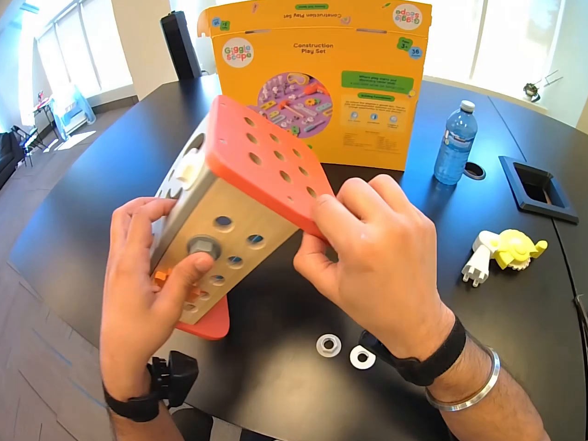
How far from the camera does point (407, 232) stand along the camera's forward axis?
180 mm

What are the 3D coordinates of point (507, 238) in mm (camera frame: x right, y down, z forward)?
(372, 25, 395)

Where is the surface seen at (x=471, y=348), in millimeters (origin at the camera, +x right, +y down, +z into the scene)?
(146, 106, 185)

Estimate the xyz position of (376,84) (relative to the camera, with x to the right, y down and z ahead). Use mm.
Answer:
(140, -248, 456)

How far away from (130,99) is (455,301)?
2934mm

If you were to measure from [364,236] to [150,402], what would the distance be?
251 mm

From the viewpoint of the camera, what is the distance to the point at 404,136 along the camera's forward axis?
519 millimetres

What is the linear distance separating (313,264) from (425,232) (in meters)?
0.091

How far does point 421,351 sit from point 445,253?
1.060 feet

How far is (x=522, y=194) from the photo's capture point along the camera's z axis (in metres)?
0.502

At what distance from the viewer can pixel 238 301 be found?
436 millimetres

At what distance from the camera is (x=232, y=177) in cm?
20.6

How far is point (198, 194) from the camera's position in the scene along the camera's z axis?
21.8 centimetres

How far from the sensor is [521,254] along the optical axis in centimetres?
37.0

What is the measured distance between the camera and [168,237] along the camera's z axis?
24.3 cm

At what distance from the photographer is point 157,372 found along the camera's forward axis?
0.231 m
